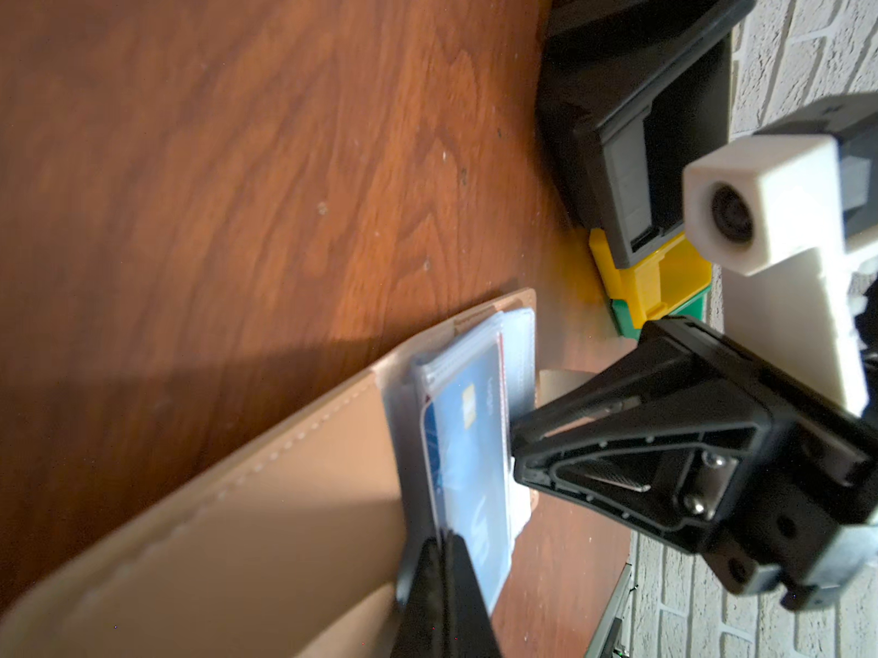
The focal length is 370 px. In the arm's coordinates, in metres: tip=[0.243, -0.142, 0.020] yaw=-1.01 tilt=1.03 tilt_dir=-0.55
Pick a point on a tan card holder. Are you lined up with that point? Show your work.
Tan card holder: pixel (306, 522)
Where the gripper would land if lowered vertically: (410, 542)
Gap right in the image ≈ -0.033 m
Gap up in the image ≈ 0.022 m
Image right, in the arm's axes = (cos(yaw), sin(yaw)) = (cos(-1.01), sin(-1.01)) = (0.532, -0.847)
Image up, in the arm's axes = (-sin(yaw), cos(yaw)) = (0.847, 0.532)
Move = gap right × image right + gap up × image up = -0.033 × (0.532, -0.847) + 0.022 × (0.847, 0.532) = (0.001, 0.040) m
Target = tip + move = (0.243, -0.142) + (0.001, 0.040) = (0.244, -0.102) m
Distance to move = √(0.001² + 0.040²) = 0.040 m
Lined up (within 0.02 m)? 0.040 ≥ 0.02, so no
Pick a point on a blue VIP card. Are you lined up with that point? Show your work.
Blue VIP card: pixel (463, 419)
Where the gripper would land if lowered vertically: (410, 542)
Gap right in the image ≈ 0.023 m
Gap up in the image ≈ 0.027 m
Image right, in the arm's axes = (cos(yaw), sin(yaw)) = (cos(-1.01), sin(-1.01)) = (0.532, -0.847)
Image up, in the arm's axes = (-sin(yaw), cos(yaw)) = (0.847, 0.532)
Move = gap right × image right + gap up × image up = 0.023 × (0.532, -0.847) + 0.027 × (0.847, 0.532) = (0.035, -0.005) m
Target = tip + move = (0.243, -0.142) + (0.035, -0.005) = (0.278, -0.147) m
Distance to move = √(0.035² + (-0.005)²) = 0.035 m
Lined up (within 0.02 m)? 0.035 ≥ 0.02, so no
